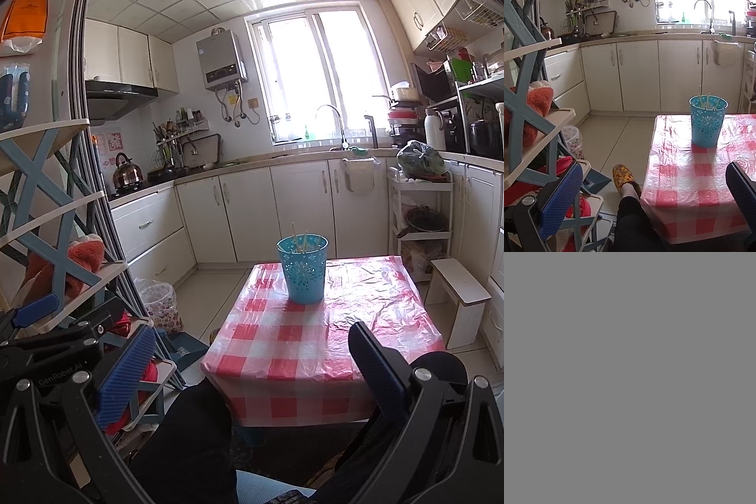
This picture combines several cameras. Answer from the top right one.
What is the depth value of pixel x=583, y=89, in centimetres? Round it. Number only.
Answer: 171
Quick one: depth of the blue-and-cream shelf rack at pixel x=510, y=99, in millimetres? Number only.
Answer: 224
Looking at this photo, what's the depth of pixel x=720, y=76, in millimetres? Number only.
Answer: 1338
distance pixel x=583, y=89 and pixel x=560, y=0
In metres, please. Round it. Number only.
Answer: 1.23
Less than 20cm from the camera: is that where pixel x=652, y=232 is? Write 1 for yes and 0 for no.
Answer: 0
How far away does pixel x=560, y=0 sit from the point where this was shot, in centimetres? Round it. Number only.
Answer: 167
